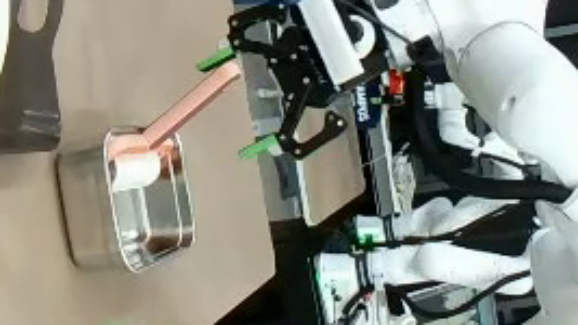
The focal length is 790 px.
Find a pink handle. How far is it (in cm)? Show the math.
Location: (146, 141)
Endpoints: (120, 154), (239, 71)
Apparent size = sqrt((239 - 120)^2 + (154 - 71)^2) = 145 px
Actual size ≈ 12.9 cm
Distance from the camera = focal length * actual size / apparent size = 790 * 12.9 / 145 = 70.3 cm
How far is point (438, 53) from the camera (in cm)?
76.1
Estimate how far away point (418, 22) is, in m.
0.70
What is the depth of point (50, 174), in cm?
63.3
